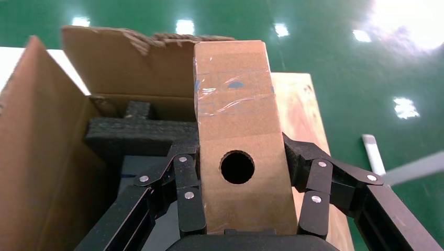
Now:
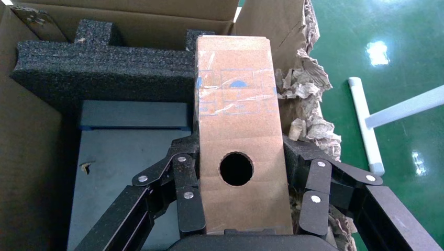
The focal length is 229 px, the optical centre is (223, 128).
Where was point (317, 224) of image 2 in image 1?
on the gripper
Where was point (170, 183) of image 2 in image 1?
on the gripper
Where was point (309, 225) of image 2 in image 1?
on the gripper
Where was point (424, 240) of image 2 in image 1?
on the gripper
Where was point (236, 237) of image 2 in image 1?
on the gripper
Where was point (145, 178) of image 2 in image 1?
on the gripper
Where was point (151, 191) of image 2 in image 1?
on the gripper
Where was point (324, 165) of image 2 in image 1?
on the gripper
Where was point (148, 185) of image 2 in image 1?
on the gripper
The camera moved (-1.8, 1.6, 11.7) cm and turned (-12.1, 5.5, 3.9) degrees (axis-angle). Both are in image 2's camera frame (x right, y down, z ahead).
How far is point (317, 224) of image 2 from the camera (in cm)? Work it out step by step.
In image 1: it moves with the camera, so can't triangulate
Estimated depth ≈ 7.7 cm
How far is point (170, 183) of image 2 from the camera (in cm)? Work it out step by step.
In image 1: it moves with the camera, so can't triangulate
Estimated depth ≈ 10.9 cm
